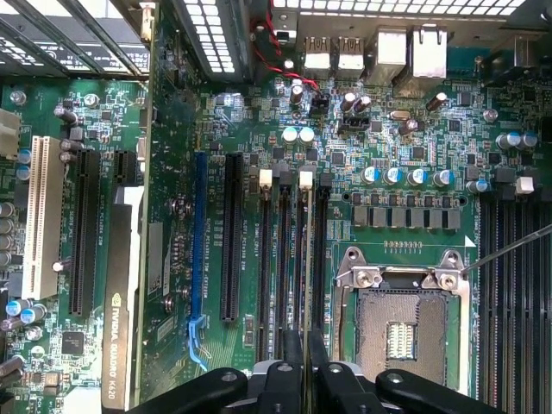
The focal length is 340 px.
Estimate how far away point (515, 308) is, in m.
0.19
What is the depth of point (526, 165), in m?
0.19
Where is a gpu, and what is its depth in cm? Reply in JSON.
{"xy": [117, 328], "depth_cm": 11.8}
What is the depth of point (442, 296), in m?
0.19
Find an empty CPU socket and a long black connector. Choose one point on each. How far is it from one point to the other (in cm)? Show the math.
Empty CPU socket: pixel (401, 328), depth ≈ 18.6 cm
Long black connector: pixel (230, 237), depth ≈ 18.9 cm
Offset in the image plane ≈ 10.7 cm
Depth offset = 18.9 − 18.6 = 0.3 cm
Distance = √(offset in the image plane² + depth offset²) = √(10.7² + 0.3²) = 10.7 cm
